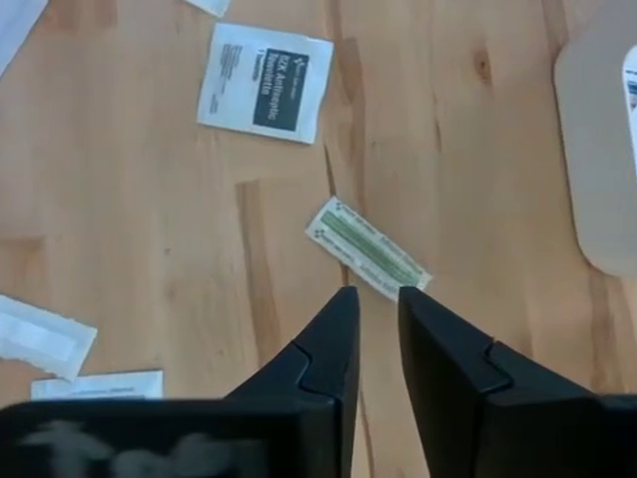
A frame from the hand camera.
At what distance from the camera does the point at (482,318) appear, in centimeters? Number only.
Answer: 20.3
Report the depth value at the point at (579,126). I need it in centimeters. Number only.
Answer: 19.0
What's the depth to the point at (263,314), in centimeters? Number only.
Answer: 20.1
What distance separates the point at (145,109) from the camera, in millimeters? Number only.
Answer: 203
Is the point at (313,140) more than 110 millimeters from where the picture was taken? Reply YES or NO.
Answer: YES
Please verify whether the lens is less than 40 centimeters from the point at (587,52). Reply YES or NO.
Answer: YES
